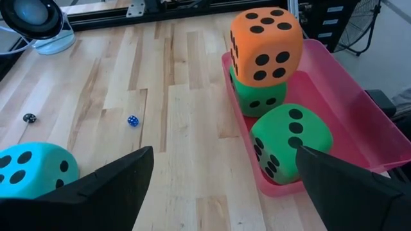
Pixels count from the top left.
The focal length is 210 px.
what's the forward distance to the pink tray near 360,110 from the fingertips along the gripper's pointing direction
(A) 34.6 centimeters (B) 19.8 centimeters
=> B
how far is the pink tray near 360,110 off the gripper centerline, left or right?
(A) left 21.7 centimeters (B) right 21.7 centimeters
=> B
